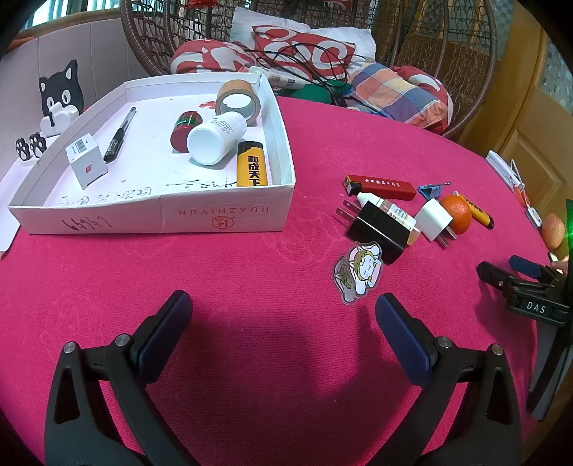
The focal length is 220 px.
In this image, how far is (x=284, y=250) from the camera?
145 millimetres

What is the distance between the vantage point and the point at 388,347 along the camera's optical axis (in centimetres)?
11.3

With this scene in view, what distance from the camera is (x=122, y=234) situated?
0.422 feet

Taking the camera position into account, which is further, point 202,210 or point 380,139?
point 380,139

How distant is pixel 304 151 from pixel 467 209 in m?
0.182

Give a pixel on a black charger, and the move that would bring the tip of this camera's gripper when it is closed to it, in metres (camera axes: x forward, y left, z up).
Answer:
(377, 231), offset (0.012, -0.065, 0.038)

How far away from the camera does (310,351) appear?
0.354ft

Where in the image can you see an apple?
[553, 229]

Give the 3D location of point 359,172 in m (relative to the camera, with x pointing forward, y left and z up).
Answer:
(0.219, -0.080, 0.068)

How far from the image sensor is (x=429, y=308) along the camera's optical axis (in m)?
0.133

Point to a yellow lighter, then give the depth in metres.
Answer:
(251, 168), 0.167 metres

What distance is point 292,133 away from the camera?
0.811 ft

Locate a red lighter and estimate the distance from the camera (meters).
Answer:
(379, 185), 0.188 meters

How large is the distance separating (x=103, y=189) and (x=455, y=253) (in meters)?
0.336

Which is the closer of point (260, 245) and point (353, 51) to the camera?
point (260, 245)

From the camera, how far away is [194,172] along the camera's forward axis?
0.173m

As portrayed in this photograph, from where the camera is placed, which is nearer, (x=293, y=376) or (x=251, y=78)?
(x=293, y=376)

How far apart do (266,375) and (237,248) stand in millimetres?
80

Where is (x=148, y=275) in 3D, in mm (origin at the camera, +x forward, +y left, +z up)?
(117, 83, -24)

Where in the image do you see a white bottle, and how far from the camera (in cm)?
(214,142), 15.8 cm

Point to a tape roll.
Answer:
(236,97)

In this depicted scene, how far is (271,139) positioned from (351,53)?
738mm

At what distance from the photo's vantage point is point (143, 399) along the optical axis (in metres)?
0.039
